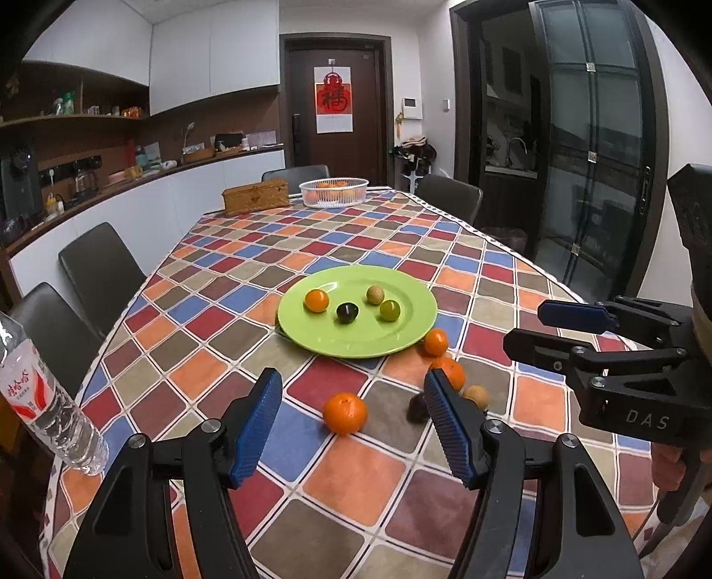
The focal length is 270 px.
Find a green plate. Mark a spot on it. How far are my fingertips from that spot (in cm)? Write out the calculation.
Where the fingertips would meet: pixel (352, 374), depth ~ 13.1 cm
Green plate: pixel (369, 336), depth ~ 34.1 cm
Forward = object depth - fingertip depth = 34.1 - 13.1 = 21.0 cm
Right of the fingertips ~ 2.1 cm
Down from the fingertips ~ 0.8 cm
Total distance = sqrt(forward**2 + right**2 + down**2) = sqrt(21.0**2 + 2.1**2 + 0.8**2) = 21.1 cm
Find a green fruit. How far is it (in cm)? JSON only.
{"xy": [389, 308], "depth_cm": 35.6}
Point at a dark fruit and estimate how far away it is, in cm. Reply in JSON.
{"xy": [347, 312], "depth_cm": 35.6}
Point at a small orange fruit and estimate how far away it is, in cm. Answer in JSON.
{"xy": [345, 411], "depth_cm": 22.0}
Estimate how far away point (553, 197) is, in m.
1.123
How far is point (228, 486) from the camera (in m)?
0.060
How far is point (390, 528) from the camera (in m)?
0.155
